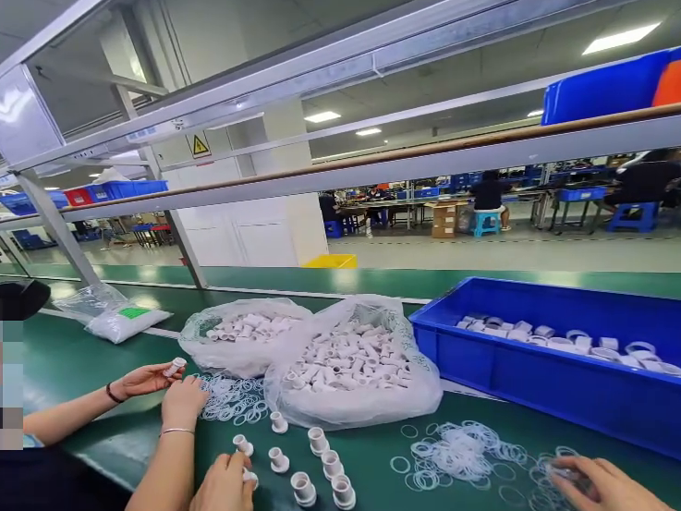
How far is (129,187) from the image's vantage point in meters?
0.788

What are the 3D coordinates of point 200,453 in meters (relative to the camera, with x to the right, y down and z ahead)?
(-0.236, 0.443, 0.413)

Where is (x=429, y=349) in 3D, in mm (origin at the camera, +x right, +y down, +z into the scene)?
(187, 265, 608)

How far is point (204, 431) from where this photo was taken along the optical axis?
18.87 inches

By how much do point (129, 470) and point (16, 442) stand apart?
0.604 ft

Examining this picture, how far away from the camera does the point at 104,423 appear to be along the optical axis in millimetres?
530

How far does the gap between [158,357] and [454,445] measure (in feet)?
3.288

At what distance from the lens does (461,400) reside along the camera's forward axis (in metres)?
0.553

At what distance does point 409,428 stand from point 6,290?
0.673 m

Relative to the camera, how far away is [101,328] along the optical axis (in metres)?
0.878

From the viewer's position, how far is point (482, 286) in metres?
0.834

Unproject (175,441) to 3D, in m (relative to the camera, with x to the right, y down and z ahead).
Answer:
(-0.275, 0.409, 0.405)

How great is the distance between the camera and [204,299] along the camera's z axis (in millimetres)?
1507

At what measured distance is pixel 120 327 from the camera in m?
0.885

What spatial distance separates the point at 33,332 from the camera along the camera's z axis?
0.951m
